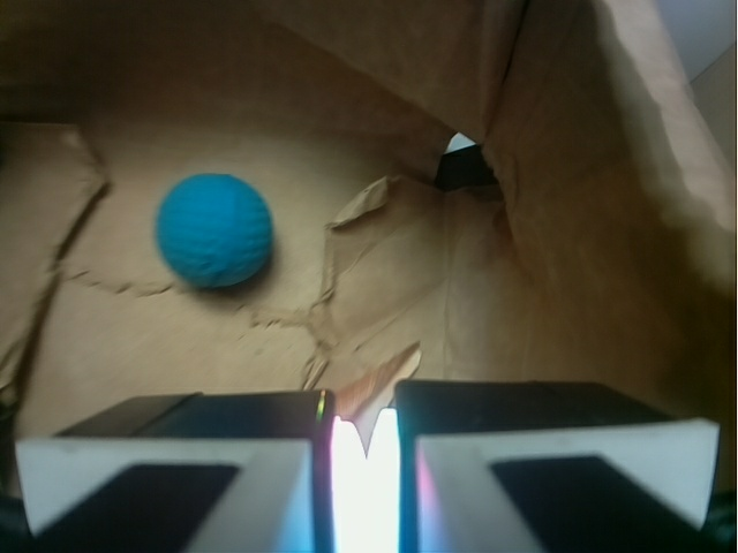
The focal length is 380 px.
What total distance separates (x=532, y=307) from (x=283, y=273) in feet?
0.324

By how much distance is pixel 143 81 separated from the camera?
15.3 centimetres

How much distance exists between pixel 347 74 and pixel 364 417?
0.437 feet

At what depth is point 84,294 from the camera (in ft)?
0.464

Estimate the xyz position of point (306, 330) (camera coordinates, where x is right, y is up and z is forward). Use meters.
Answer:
(-0.018, -0.019, 0.153)

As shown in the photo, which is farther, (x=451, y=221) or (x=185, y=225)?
(x=451, y=221)

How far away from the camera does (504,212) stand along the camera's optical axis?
15.2cm

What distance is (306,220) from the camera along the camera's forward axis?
0.540 ft

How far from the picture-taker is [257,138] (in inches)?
6.58

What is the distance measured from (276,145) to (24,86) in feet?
0.370

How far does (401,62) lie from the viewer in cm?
11.4

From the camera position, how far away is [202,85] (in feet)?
0.510

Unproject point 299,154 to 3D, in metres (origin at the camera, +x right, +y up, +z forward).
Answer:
(-0.023, 0.057, 0.170)

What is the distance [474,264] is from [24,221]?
0.183 meters

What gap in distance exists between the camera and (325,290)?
0.153m

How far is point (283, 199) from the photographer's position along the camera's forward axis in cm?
16.5

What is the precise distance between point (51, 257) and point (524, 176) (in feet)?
0.559

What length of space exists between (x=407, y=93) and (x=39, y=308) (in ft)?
0.505

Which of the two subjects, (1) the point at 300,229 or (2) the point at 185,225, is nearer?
(2) the point at 185,225

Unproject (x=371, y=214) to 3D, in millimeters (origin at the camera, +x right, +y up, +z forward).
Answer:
(9, 28, 159)
